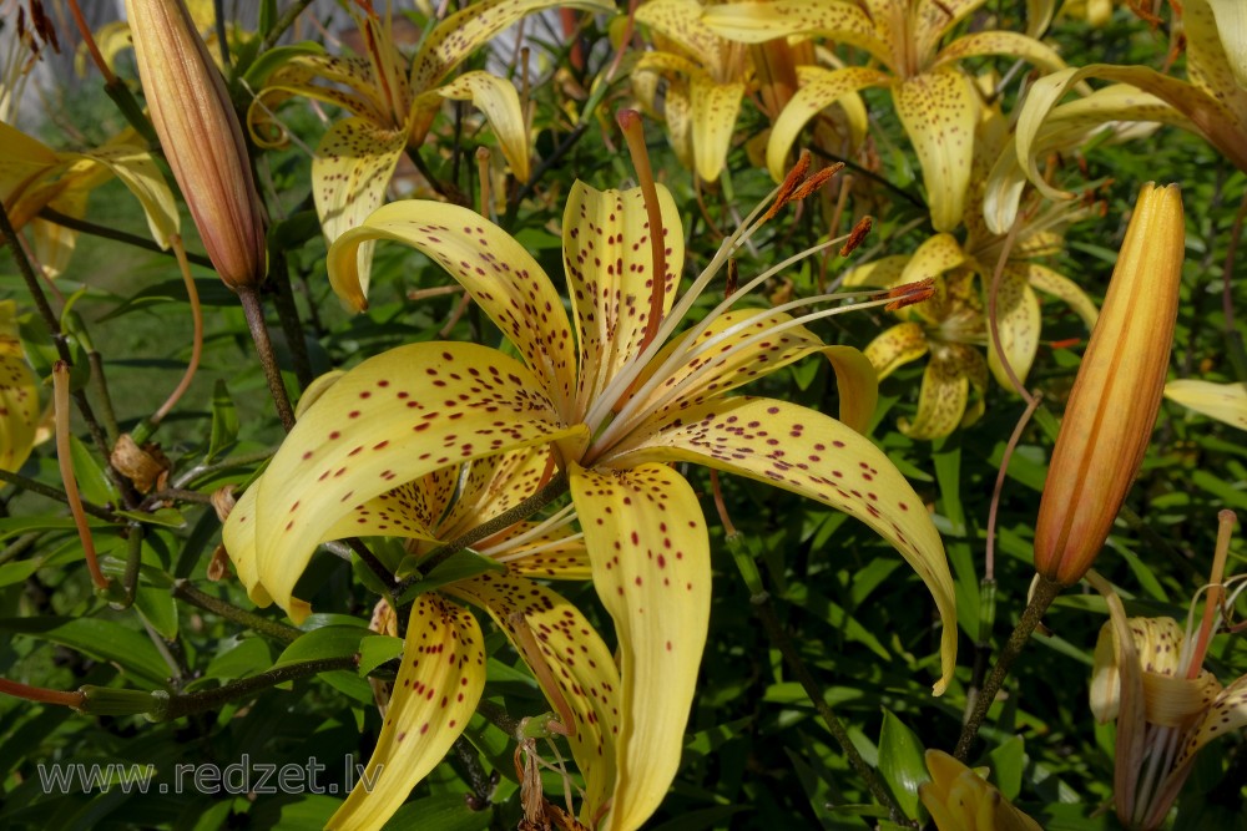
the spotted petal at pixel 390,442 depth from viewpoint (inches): 9.9
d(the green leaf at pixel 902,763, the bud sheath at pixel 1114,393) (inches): 4.2
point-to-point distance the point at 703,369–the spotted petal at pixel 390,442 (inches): 3.0
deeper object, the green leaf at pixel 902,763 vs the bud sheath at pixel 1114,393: green leaf
